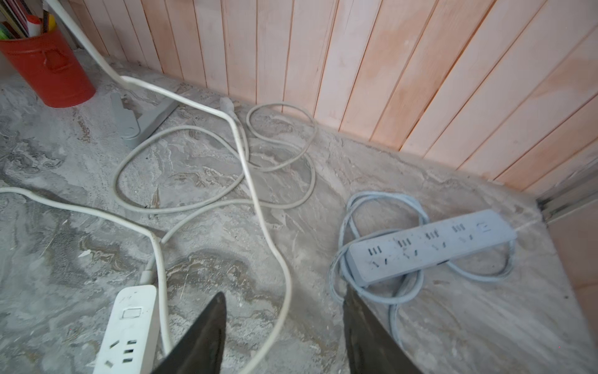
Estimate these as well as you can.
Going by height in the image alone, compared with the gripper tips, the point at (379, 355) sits lower.
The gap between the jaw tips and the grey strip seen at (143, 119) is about 43 cm.
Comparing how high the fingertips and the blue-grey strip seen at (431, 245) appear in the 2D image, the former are lower.
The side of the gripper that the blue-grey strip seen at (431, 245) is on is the right.
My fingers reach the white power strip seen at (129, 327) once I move 16 cm to the left, 12 cm down and 6 cm forward.
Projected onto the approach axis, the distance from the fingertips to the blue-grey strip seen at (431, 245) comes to 14 cm.
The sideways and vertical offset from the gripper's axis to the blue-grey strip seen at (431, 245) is 18 cm to the right and 9 cm down.
